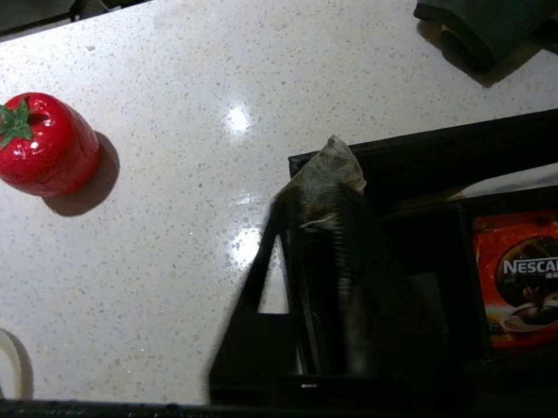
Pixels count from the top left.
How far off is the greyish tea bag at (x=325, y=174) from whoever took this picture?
Roughly 0.170m from the viewpoint.
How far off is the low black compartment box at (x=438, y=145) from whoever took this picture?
Roughly 0.192m from the viewpoint.
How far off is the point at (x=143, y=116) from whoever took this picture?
Roughly 0.339m from the viewpoint.
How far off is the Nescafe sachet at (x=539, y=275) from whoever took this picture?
Roughly 0.201m from the viewpoint.
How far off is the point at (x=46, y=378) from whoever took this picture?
Roughly 0.279m from the viewpoint.
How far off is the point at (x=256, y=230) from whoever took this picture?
Roughly 0.287m from the viewpoint.
